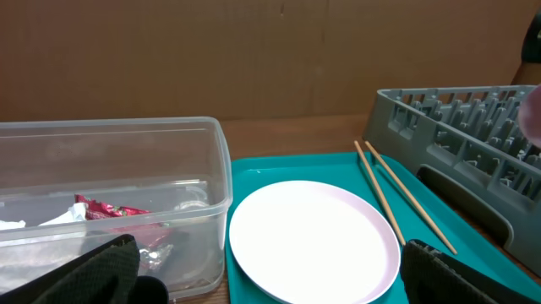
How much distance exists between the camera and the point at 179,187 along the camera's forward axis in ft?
1.278

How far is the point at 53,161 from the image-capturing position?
0.335 meters

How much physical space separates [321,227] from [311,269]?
6.3 cm

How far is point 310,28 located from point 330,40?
0.183 ft

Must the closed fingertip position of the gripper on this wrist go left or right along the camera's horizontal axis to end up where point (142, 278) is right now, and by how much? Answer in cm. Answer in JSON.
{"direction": "left", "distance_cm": 10.1}

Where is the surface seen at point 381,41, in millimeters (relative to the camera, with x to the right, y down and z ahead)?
(254, -257, 630)

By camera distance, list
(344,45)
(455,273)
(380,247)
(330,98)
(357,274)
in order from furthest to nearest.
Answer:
1. (330,98)
2. (344,45)
3. (380,247)
4. (357,274)
5. (455,273)

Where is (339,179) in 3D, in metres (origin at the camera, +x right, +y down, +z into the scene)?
(0.108, 0.042, 0.437)

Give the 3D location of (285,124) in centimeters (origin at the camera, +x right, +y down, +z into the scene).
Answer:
(3.1, -6.4, 61.9)

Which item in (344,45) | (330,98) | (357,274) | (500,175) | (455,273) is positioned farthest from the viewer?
(330,98)

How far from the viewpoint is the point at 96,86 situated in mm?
521

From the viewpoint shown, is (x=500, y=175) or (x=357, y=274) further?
(x=500, y=175)

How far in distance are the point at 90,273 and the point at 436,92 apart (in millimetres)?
686

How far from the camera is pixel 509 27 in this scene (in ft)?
2.321

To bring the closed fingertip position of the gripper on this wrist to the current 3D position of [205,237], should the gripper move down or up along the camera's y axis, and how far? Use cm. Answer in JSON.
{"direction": "down", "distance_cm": 3.4}

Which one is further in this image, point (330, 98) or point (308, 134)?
point (330, 98)

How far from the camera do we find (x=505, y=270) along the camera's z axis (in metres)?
0.297

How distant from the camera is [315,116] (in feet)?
2.208

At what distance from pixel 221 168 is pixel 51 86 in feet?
1.465

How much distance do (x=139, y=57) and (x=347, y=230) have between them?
473mm

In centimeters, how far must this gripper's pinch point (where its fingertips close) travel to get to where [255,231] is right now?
22.9

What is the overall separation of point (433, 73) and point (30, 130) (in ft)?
2.711

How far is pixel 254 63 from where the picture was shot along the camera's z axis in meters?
0.577

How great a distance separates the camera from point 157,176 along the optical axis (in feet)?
1.263

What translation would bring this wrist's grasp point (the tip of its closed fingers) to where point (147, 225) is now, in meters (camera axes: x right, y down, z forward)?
(-0.089, 0.019, 0.102)

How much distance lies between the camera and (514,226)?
1.083 ft
